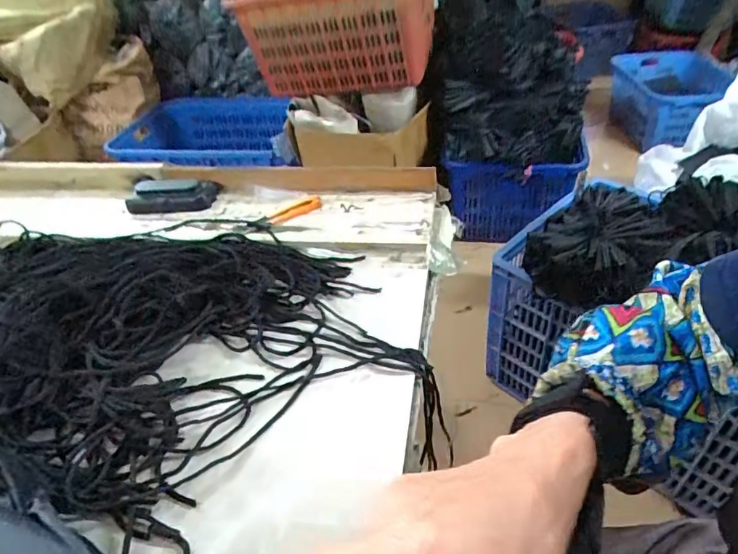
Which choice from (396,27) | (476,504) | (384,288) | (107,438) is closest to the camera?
(476,504)

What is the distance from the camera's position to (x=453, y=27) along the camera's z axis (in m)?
1.25

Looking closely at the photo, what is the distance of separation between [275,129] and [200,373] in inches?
58.29

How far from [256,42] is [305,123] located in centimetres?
27.2

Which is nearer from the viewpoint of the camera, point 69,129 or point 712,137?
point 712,137

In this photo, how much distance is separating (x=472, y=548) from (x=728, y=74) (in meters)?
2.54

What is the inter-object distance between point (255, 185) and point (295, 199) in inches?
2.39

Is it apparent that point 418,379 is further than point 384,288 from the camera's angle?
No

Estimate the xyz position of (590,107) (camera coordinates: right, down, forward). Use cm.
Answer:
(92.7, -70.4, 196.2)

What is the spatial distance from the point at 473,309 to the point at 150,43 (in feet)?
5.10

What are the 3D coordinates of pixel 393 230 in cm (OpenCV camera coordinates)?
(2.9, -5.3, 56.1)

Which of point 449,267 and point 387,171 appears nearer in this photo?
point 449,267

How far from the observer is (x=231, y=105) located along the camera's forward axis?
1760 millimetres

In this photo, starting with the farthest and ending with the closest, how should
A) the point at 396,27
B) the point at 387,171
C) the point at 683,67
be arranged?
the point at 683,67
the point at 396,27
the point at 387,171

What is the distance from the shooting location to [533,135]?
4.400 feet

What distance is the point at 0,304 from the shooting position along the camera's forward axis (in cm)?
49.2

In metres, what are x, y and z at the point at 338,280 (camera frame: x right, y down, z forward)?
(-0.031, 0.004, 0.524)

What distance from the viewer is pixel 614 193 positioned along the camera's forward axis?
109.8 centimetres

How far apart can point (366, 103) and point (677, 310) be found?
4.272ft

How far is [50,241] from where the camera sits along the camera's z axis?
0.59 meters

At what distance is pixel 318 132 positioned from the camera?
1.38 metres

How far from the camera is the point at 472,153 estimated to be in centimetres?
148.4

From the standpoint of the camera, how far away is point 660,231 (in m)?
0.91
